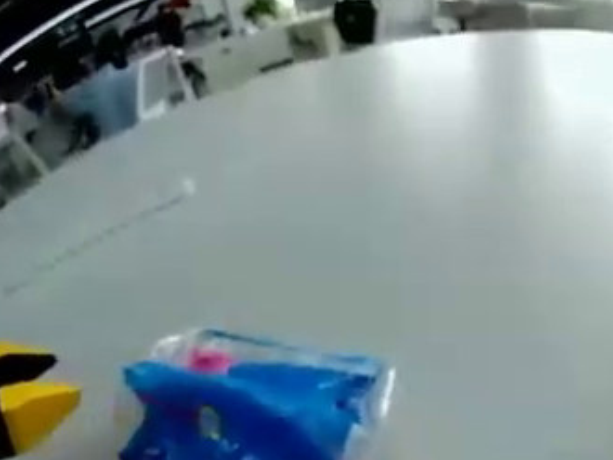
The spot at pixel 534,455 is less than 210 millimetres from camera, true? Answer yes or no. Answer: Yes
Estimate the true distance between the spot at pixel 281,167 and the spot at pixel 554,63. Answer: Around 624 millimetres
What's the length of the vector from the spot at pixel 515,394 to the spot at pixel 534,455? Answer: Around 34 millimetres
